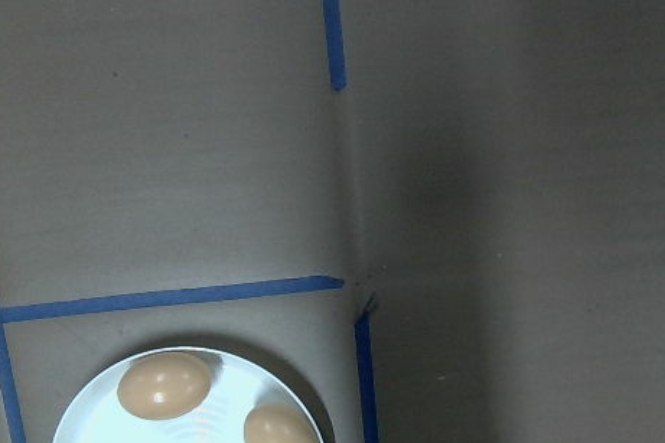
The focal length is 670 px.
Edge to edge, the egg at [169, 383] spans 57 millimetres.
